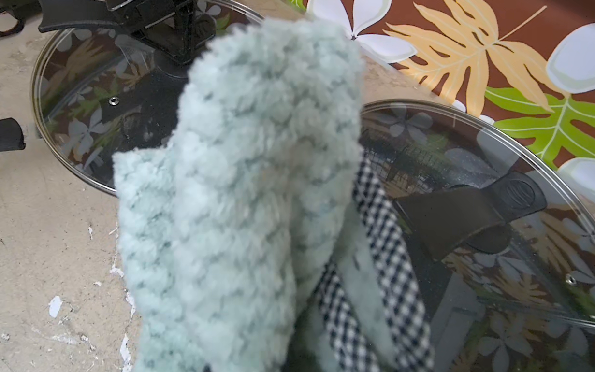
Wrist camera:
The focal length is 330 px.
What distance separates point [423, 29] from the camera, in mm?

572 mm

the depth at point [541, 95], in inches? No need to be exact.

22 in

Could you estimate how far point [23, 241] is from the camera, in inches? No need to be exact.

12 in

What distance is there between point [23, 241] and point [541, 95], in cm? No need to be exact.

71 cm

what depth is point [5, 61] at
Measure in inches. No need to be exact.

15 in

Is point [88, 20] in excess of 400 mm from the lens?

no

